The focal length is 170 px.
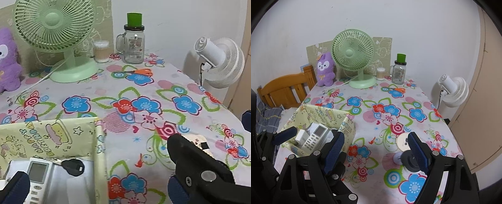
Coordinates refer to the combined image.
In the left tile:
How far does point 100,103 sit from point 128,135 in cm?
12.4

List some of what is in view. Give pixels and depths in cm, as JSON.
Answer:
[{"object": "green desk fan", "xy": [58, 29], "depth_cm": 35.6}, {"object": "cotton-swab jar", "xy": [102, 51], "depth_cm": 59.1}, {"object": "white charger block", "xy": [80, 197], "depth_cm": 17.3}, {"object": "green lid", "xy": [134, 20], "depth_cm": 51.8}, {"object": "black car key", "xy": [72, 166], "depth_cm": 24.3}, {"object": "white remote control", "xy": [34, 185], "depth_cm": 19.8}]

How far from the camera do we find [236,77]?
68.3cm

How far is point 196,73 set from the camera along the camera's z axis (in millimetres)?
1014

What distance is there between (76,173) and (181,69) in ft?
2.85

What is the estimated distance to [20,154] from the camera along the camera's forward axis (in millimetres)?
234

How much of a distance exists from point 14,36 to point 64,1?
283 mm

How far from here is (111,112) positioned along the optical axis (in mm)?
382

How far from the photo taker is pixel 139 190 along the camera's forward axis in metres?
0.24

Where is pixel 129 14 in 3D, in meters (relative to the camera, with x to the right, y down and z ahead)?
(0.026, -0.298, 0.509)

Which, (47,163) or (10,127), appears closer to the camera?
(10,127)

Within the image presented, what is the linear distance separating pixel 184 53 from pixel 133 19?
476mm

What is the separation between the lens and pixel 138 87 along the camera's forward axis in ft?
1.55

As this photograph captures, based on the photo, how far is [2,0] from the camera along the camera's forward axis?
0.37m

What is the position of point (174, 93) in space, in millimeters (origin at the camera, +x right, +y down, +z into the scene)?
(138, -26, 460)

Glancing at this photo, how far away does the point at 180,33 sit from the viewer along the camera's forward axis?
79.4 cm

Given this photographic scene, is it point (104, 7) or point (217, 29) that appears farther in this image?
point (217, 29)

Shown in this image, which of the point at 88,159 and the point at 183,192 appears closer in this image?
the point at 183,192
